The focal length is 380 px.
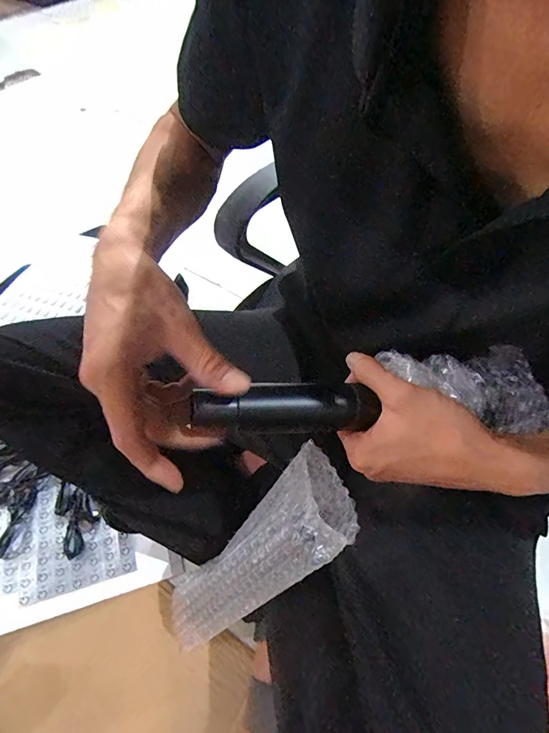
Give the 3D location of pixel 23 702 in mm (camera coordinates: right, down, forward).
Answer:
(-272, 364, 416)

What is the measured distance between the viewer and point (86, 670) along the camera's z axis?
44.3 cm

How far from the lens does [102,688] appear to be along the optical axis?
1.434 feet

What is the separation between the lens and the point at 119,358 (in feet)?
0.684

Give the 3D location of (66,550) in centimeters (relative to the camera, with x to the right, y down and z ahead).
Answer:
(-26.4, 23.4, 48.7)

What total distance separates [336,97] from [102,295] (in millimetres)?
256

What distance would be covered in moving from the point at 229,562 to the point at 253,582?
0.103 ft

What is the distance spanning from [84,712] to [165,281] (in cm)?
49.4

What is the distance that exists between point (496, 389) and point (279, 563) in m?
0.225

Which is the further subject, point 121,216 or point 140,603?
point 140,603

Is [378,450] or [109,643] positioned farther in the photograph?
[109,643]

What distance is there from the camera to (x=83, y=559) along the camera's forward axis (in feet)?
1.624

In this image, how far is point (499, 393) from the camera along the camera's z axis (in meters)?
0.288

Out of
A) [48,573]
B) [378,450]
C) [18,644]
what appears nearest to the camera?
[378,450]

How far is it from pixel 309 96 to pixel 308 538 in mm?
365

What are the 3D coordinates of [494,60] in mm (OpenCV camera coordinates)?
(99, -138, 174)

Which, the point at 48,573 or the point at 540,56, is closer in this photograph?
the point at 540,56

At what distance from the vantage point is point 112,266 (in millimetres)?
235

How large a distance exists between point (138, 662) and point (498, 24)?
0.627 metres

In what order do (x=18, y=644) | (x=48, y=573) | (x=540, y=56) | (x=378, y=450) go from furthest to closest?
(x=48, y=573), (x=18, y=644), (x=378, y=450), (x=540, y=56)

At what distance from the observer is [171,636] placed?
46.3 cm

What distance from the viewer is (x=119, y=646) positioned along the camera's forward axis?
45.8 cm

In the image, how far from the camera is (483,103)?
0.621ft
